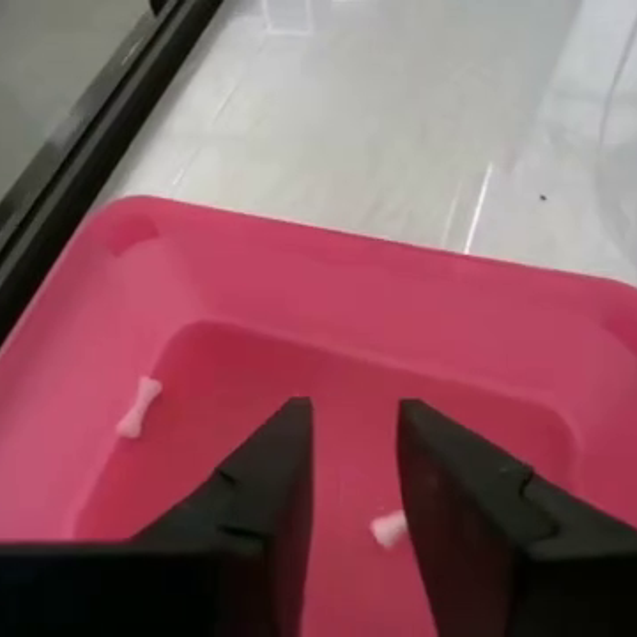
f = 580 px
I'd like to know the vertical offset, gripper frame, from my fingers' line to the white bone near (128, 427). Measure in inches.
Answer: 2 inches down
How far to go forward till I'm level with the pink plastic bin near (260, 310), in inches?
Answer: about 5 inches
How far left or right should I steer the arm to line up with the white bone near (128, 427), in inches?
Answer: 3 inches left
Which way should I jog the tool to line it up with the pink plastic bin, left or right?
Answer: left
